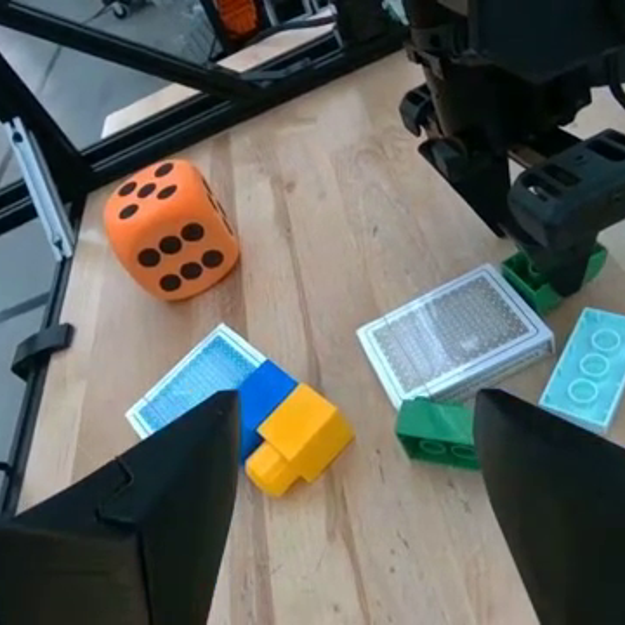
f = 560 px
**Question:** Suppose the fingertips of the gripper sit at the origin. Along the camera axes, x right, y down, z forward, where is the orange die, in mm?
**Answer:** (-105, -71, 305)

